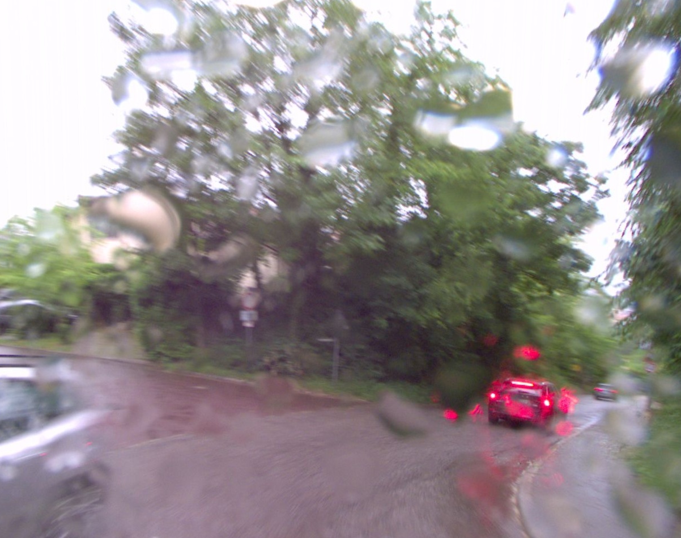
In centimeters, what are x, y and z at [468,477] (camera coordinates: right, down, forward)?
(176, 291, 787)

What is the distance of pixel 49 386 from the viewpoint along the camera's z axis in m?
3.71

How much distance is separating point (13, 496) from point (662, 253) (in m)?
10.4

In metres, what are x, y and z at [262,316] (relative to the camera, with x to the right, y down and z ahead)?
(-2.81, 1.63, 19.20)

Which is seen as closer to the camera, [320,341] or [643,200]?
[643,200]

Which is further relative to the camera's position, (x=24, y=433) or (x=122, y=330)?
(x=122, y=330)

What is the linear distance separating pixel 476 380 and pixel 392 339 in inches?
489

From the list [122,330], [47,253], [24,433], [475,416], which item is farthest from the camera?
[122,330]

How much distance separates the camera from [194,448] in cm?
810

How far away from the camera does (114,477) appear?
13.5 feet

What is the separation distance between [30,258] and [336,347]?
43.1 ft

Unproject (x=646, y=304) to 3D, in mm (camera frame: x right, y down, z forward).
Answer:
(6384, 871, 13315)

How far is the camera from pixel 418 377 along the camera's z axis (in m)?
25.8

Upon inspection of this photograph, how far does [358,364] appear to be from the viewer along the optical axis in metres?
20.2

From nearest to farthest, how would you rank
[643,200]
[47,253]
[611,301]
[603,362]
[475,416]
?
[643,200]
[611,301]
[475,416]
[47,253]
[603,362]

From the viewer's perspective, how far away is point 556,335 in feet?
145

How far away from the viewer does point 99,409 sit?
4.23 metres

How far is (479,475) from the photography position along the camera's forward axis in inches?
317

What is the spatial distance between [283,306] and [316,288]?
1291 mm

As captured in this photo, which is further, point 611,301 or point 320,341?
point 320,341

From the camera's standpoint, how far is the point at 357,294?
19833 millimetres

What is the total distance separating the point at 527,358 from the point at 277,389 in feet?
84.2

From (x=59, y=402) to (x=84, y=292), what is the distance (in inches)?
926
